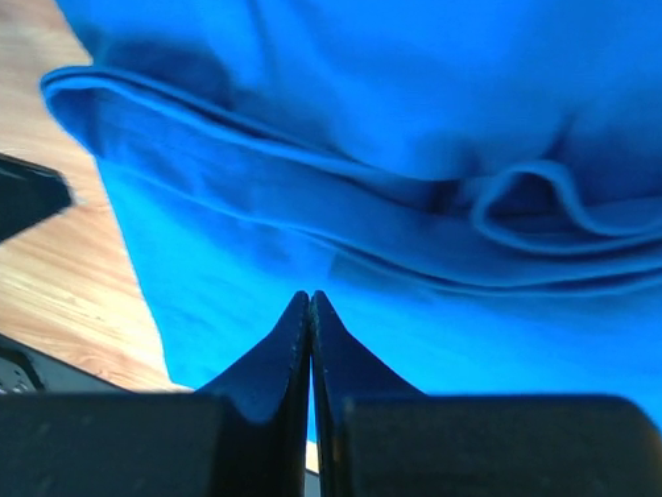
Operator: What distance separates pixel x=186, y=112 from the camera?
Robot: 5.6 inches
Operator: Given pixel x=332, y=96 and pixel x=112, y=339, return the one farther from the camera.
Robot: pixel x=112, y=339
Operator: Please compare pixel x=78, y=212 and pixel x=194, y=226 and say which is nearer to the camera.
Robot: pixel x=194, y=226
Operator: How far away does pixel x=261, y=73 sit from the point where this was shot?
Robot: 5.4 inches
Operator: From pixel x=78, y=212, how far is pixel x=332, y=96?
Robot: 6.5 inches
